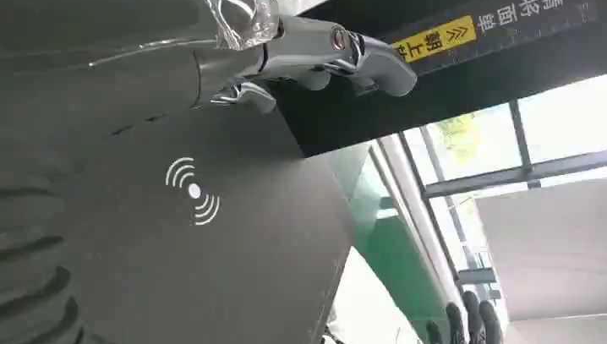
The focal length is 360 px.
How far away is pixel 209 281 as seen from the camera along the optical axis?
0.919 ft

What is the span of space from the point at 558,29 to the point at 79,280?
0.374m

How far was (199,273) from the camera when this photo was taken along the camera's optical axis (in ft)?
0.898

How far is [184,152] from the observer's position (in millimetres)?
296

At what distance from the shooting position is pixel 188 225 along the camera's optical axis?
0.280 metres

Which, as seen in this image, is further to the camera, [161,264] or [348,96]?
[348,96]

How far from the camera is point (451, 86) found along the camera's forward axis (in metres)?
0.331

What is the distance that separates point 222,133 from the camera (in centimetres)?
33.8

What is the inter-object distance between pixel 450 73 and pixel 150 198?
27.3cm

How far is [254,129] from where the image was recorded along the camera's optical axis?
14.83 inches

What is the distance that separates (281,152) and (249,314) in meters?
0.176

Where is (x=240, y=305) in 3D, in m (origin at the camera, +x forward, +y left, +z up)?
(0.301, 0.051, -0.110)

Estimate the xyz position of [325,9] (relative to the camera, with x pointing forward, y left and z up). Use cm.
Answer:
(34.5, -2.1, 15.5)

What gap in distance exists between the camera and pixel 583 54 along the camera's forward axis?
276 millimetres

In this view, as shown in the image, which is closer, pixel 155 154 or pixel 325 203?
pixel 155 154

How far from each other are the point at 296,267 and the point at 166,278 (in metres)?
0.163

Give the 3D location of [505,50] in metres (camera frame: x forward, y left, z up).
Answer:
(0.298, -0.173, 0.104)

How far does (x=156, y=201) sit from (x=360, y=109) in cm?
22.1

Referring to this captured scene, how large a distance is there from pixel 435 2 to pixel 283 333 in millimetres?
325

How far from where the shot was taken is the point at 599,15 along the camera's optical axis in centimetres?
26.0
